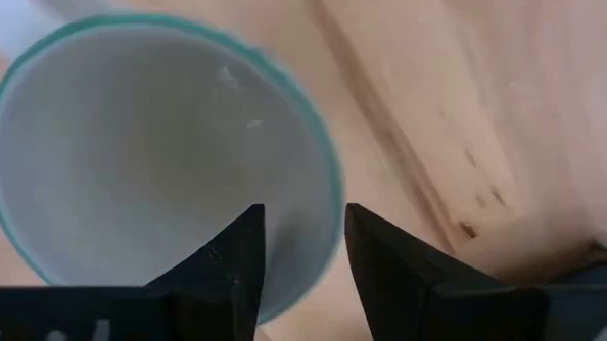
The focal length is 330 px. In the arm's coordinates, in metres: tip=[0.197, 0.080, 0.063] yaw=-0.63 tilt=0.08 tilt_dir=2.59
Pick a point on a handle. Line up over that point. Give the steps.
Handle: at (15, 5)
Spot straight below the gripper: (308, 139)
Error right in the image ≈ -0.150 m
Error up in the image ≈ 0.070 m
Image right, in the arm's axes = (cos(yaw), sin(yaw)) = (cos(-0.63), sin(-0.63)) = (0.808, -0.589)
Image up, in the arm's axes = (-sin(yaw), cos(yaw)) = (0.589, 0.808)
Move = error right × image right + error up × image up = -0.150 × (0.808, -0.589) + 0.070 × (0.589, 0.808) = (-0.080, 0.145) m
New position = tip + move = (0.197, 0.080) + (-0.080, 0.145) = (0.117, 0.225) m
Length of the move = √((-0.080)² + 0.145²) = 0.166 m
Lined up before the move (within 0.02 m)? 0.166 ≥ 0.02, so no
